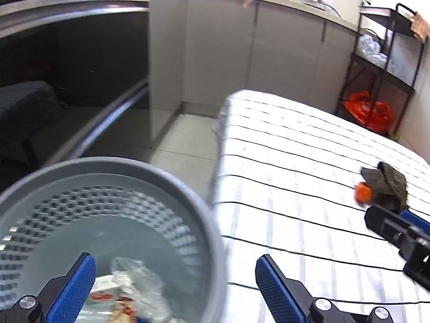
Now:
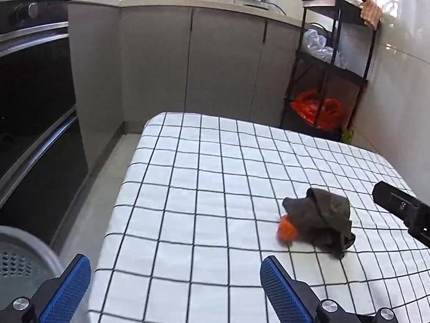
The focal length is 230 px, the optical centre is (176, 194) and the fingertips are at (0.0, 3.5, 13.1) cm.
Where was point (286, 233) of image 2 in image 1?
[364, 194]
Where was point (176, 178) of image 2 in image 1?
[273, 142]
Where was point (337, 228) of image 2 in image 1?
[399, 195]
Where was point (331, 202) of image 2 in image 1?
[395, 174]
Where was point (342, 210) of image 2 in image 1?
[402, 182]
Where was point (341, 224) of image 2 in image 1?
[402, 193]
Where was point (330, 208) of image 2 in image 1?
[395, 179]
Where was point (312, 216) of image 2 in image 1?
[381, 184]
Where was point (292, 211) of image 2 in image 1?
[368, 177]
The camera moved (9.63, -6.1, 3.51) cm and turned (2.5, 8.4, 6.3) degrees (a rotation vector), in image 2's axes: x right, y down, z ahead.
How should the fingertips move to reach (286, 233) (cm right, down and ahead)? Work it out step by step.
In image 1: (364, 194)
Lens distortion: too large to triangulate
Estimated depth ≈ 24.8 cm
Right of the camera ≈ 13.1 cm
Down from the camera ≈ 4.7 cm
From the fingertips = (right, down, depth) - fingertips = (13.1, 4.7, 24.8) - (0.0, 3.5, 13.1) = (13.1, 1.2, 11.7) cm
Between the fingers? no
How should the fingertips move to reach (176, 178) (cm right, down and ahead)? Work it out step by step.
In image 1: (273, 142)
Lens distortion: too large to triangulate
Estimated depth ≈ 33.8 cm
Right of the camera = (x - centre x) * depth / focal length = (176 - 176) * 33.8 / 230 = 0.0 cm
Down from the camera = (y - centre y) * depth / focal length = (178 - 194) * 33.8 / 230 = -2.4 cm
From the fingertips = (right, down, depth) - fingertips = (0.0, -2.4, 33.8) - (0.0, 3.5, 13.1) = (0.0, -5.9, 20.7) cm
Between the fingers? no
